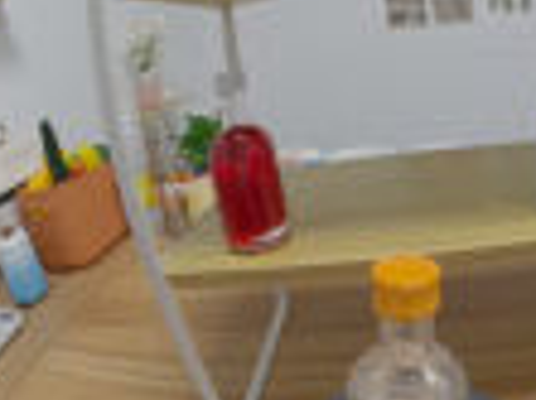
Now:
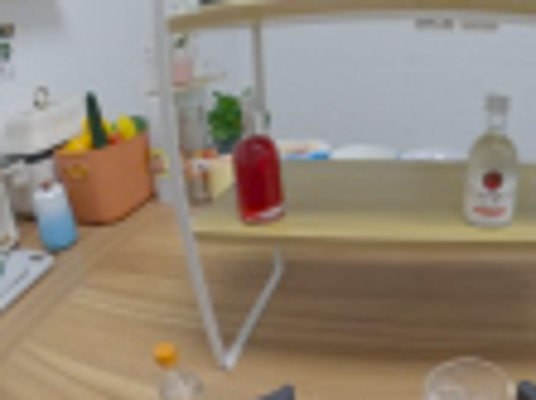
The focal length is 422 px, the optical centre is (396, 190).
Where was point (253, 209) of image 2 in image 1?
[247, 233]
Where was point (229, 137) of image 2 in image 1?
[205, 160]
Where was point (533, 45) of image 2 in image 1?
[511, 32]
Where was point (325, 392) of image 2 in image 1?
out of view
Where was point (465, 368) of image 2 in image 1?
out of view
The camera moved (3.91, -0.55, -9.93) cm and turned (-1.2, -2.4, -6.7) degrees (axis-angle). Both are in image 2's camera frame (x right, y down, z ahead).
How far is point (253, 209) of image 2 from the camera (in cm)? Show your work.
Same point in image 1: (247, 233)
Lens distortion: too large to triangulate
Depth by eye ≈ 32.2 cm
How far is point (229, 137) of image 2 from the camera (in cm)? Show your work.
Same point in image 1: (205, 160)
Lens distortion: too large to triangulate
Depth by eye ≈ 142.9 cm
